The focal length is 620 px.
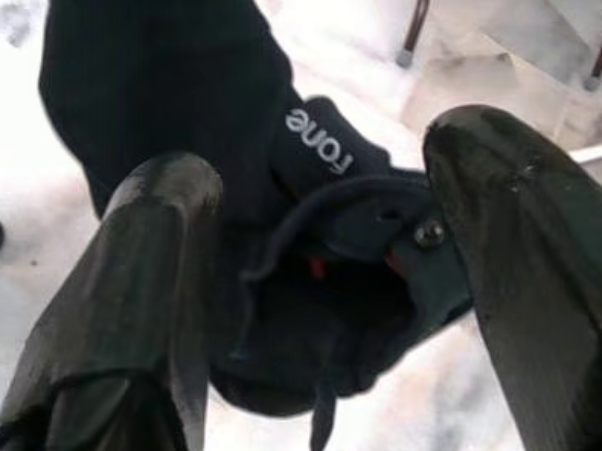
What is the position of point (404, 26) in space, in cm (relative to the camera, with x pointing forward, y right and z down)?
(108.4, 18.2, -35.3)

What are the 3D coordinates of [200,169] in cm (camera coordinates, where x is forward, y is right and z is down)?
(8.8, -1.5, -0.8)

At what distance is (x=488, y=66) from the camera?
1.105 metres

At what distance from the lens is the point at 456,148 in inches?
3.59

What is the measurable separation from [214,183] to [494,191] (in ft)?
0.128

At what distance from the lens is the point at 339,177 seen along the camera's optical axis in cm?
21.5

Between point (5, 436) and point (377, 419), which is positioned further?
point (377, 419)

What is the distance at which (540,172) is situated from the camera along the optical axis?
0.241 ft

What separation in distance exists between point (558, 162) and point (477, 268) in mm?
18

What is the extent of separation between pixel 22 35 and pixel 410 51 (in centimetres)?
63.0

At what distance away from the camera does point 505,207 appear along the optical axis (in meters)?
0.075

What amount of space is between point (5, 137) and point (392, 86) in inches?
23.95

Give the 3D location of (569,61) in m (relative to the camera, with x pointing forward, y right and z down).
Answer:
(1.168, 0.504, -0.310)

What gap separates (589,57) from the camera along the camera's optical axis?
1188 mm

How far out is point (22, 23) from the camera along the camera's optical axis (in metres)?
0.894

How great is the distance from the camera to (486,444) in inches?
34.70

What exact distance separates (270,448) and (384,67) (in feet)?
2.074

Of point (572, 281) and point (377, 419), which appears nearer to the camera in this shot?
point (572, 281)

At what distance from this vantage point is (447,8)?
3.698 feet

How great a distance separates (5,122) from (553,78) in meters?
0.939
